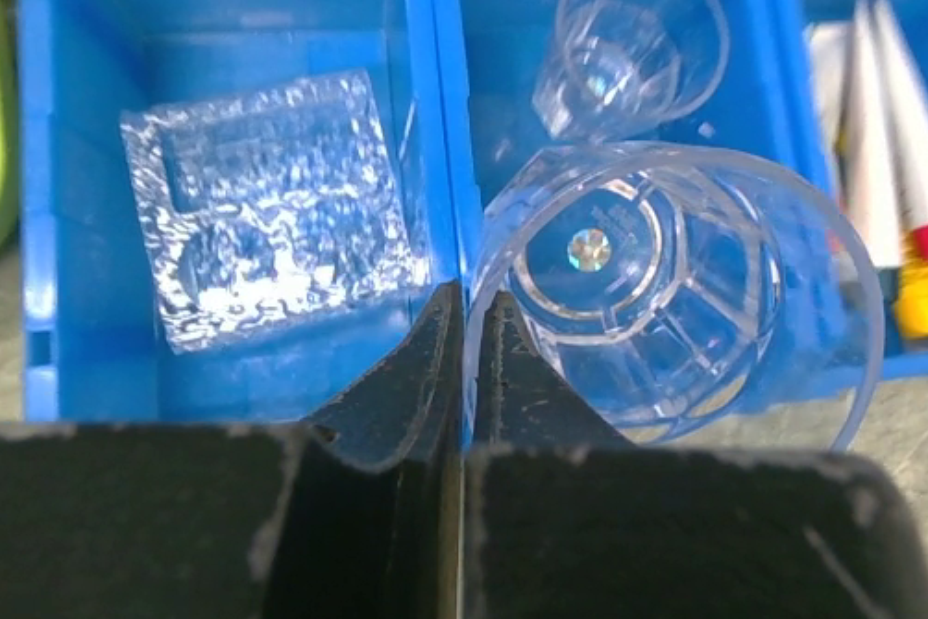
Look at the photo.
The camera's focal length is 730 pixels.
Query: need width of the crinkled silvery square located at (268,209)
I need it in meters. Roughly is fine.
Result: Approximately 0.10m.
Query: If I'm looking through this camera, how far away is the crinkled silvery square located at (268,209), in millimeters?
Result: 295mm.
